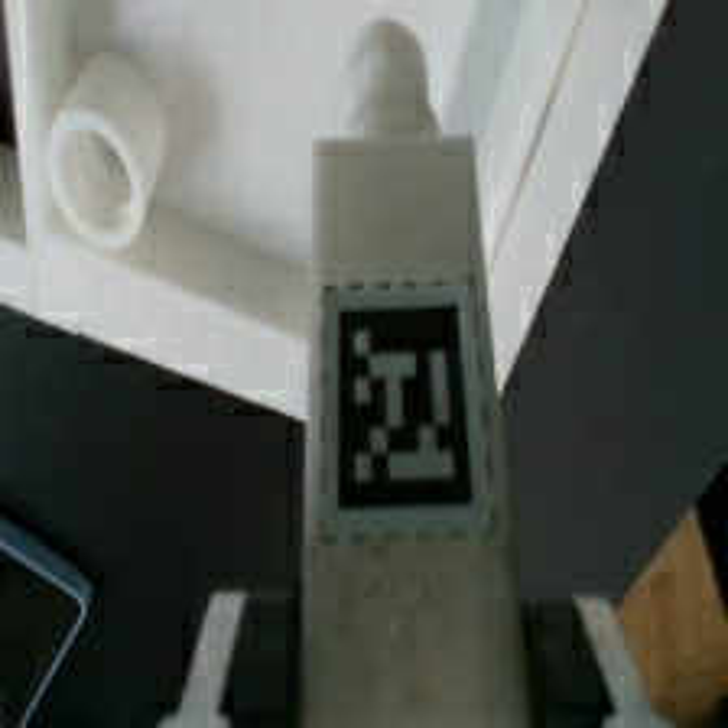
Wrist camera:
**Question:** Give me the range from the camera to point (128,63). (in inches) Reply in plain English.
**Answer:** Point (128,63) has a depth from the camera of 7.5 in.

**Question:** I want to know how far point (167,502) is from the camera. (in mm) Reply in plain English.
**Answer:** In this image, the depth of point (167,502) is roughly 302 mm.

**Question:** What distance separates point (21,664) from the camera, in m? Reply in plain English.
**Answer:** In this image, the depth of point (21,664) is roughly 0.363 m.

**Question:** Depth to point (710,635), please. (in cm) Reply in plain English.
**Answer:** The distance between the lens and point (710,635) is 182.3 cm.

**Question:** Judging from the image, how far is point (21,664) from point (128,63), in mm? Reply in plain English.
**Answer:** Straight-line distance, point (21,664) to point (128,63): 297 mm.

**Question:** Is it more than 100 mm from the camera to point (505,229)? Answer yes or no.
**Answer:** yes

